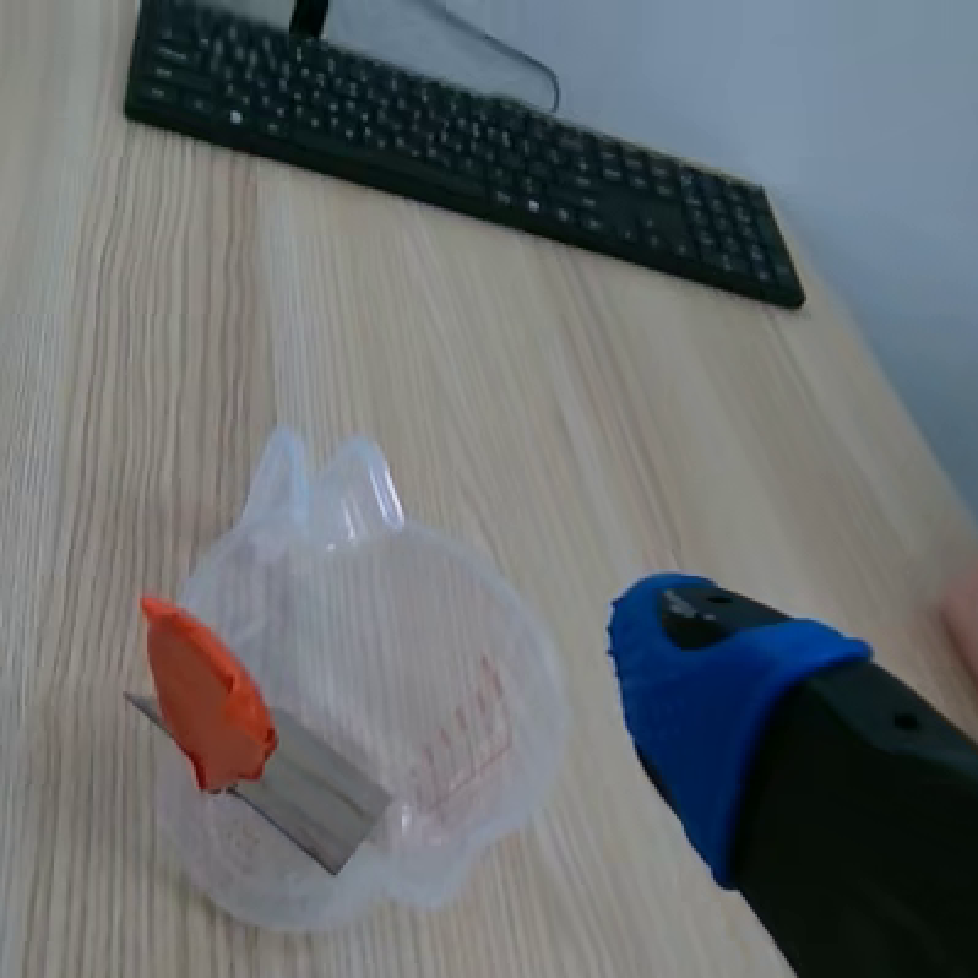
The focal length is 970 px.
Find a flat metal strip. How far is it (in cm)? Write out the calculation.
Pixel: (317, 802)
Opposite edges: (276, 827), (336, 753)
Span in pixels = sqrt((336 - 276)**2 + (827 - 753)**2) = 95 px
Actual span ~ 2.9 cm
Depth = focal length * actual span / span in pixels = 970 * 2.9 / 95 = 29.6 cm
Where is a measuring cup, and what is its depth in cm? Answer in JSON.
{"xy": [464, 714], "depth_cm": 26.1}
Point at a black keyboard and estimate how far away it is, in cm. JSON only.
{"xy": [464, 148], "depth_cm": 54.2}
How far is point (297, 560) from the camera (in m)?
0.246
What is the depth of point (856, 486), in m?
0.495
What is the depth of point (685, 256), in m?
0.563
